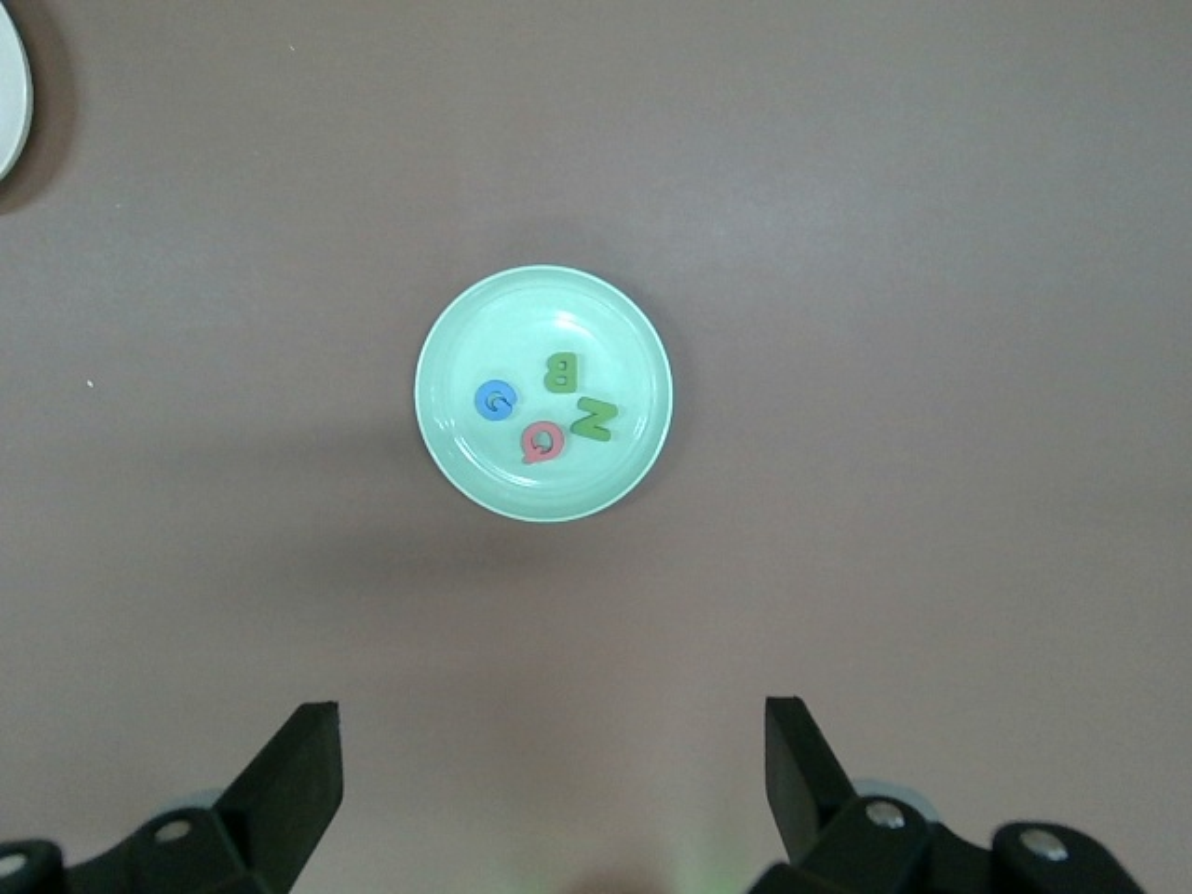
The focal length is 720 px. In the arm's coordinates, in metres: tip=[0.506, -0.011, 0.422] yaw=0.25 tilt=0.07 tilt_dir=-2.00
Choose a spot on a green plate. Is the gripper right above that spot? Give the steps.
Green plate: pixel (544, 399)
Spot straight below the gripper: (605, 434)
Error right in the image ~ -0.049 m
Error up in the image ~ 0.028 m
Image right, in the arm's axes = (cos(yaw), sin(yaw)) = (cos(0.25), sin(0.25)) = (0.969, 0.247)
Image up, in the arm's axes = (-sin(yaw), cos(yaw)) = (-0.247, 0.969)
Move = error right * image right + error up * image up = -0.049 * (0.969, 0.247) + 0.028 * (-0.247, 0.969) = (-0.054, 0.015) m
Target = tip + move = (0.506, -0.011) + (-0.054, 0.015) = (0.452, 0.004) m
Distance to move = sqrt((-0.054)**2 + 0.015**2) = 0.056 m
Lined up (within 0.02 m)? 0.056 >= 0.02, so no
